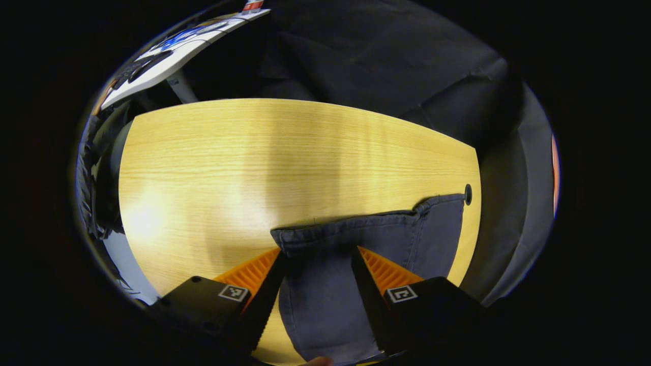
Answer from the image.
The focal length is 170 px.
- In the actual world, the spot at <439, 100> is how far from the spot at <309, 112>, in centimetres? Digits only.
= 58.6
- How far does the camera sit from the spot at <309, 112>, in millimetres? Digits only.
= 166
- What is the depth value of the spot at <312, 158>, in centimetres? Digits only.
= 16.3
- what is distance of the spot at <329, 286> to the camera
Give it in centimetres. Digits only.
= 15.2
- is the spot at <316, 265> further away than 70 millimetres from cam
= Yes
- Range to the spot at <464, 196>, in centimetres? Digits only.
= 24.4
